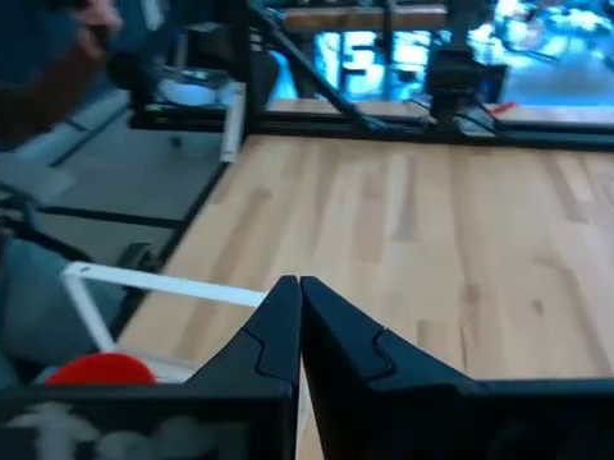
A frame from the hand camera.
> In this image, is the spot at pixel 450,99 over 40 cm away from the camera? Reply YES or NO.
YES.
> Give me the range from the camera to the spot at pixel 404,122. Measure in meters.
About 0.810 m.
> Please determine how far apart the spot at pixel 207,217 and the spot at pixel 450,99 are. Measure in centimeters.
About 46.4 cm.
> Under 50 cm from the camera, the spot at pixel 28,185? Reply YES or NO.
NO.
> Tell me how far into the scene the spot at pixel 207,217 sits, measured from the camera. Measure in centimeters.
About 62.2 cm.
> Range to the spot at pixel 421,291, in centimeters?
About 50.0 cm.
